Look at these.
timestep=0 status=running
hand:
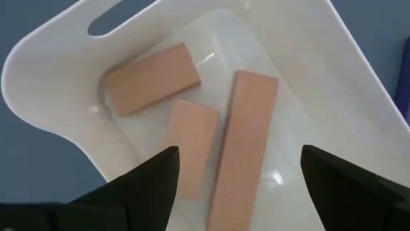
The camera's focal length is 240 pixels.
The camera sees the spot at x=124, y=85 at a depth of 16.5 cm.
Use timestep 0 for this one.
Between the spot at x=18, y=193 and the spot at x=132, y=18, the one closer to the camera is the spot at x=132, y=18.
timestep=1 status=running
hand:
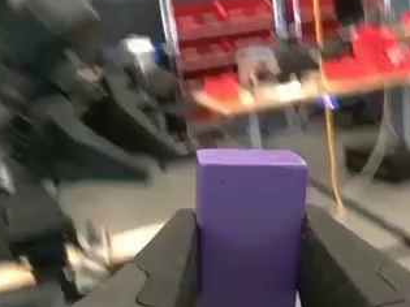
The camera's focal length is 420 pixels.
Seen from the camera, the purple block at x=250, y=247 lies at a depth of 9.7 cm.
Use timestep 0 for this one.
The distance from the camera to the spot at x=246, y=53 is 18.3 cm.
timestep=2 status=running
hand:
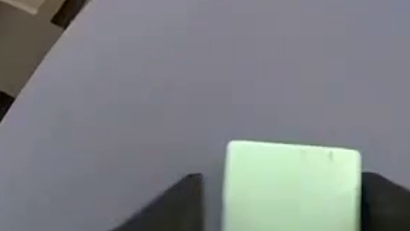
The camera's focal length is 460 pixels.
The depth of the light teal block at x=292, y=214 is 9.8 cm.
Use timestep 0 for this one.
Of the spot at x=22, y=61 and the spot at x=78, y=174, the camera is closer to the spot at x=22, y=61.
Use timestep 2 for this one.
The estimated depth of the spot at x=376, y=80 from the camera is 13.6 cm.
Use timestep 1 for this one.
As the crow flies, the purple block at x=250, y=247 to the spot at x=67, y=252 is 57.3 cm.
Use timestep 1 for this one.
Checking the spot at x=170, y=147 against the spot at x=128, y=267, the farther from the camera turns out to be the spot at x=170, y=147.
